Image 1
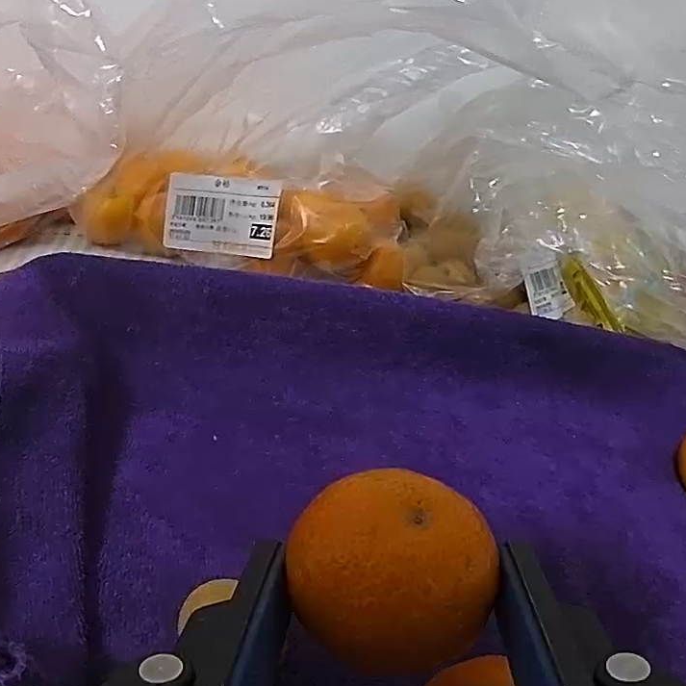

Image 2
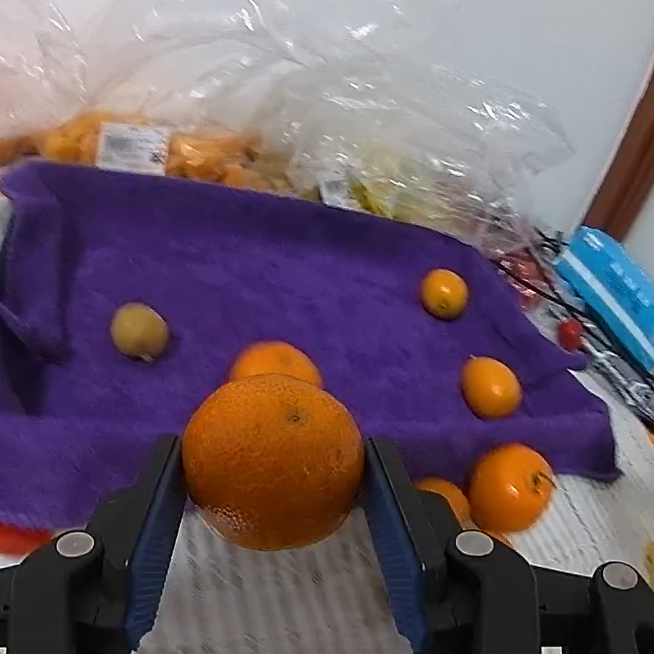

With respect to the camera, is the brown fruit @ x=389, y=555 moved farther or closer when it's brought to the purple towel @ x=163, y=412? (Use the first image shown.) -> farther
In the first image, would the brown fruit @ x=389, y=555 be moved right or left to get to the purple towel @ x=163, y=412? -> left
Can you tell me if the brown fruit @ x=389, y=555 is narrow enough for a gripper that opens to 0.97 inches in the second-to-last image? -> No.
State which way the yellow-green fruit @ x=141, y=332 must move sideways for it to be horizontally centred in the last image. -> right
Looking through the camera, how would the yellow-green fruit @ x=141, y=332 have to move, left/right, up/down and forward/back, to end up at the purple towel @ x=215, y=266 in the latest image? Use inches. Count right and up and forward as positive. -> [+1, +2, +4]
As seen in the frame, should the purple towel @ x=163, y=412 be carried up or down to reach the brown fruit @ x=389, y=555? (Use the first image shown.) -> down
